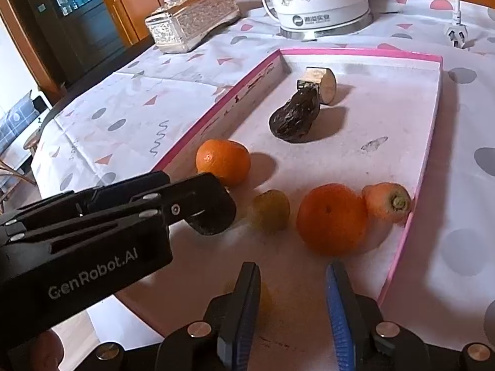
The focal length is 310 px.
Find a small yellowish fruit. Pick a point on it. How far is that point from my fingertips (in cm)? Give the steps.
Where the fingertips would meet: pixel (294, 273), depth ≈ 12.9 cm
Small yellowish fruit: pixel (272, 210), depth ≈ 18.1 cm
Forward = object depth − fingertip depth = 18.1 − 12.9 = 5.2 cm
Right of the fingertips ≈ -1.3 cm
Down from the fingertips ≈ -2.4 cm
Straight-line distance = √(forward² + right² + down²) = √(5.2² + (-1.3)² + (-2.4)²) = 5.9 cm
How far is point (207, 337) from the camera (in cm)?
7.4
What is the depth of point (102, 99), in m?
0.49
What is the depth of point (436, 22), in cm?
37.6
